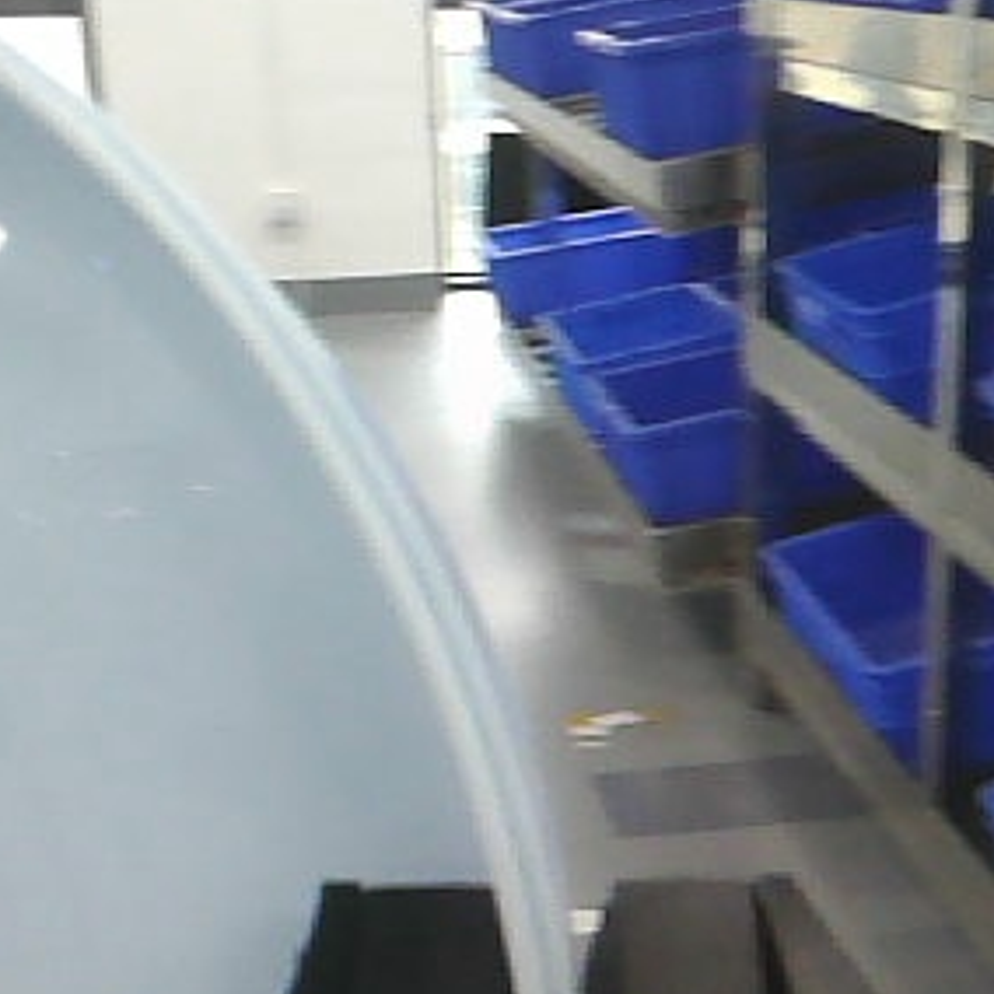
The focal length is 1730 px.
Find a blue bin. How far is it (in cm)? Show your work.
Position in the image: (677, 82)
Endpoints: (664, 23), (680, 155)
Size in the image = sqrt((680 - 664)^2 + (155 - 23)^2) = 133 px
Actual size: about 18.6 cm
Depth = focal length * actual size / size in the image = 1730 * 18.6 / 133 = 241.9 cm
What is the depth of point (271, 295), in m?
0.138
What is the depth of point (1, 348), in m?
0.144
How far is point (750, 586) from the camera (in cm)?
252.5
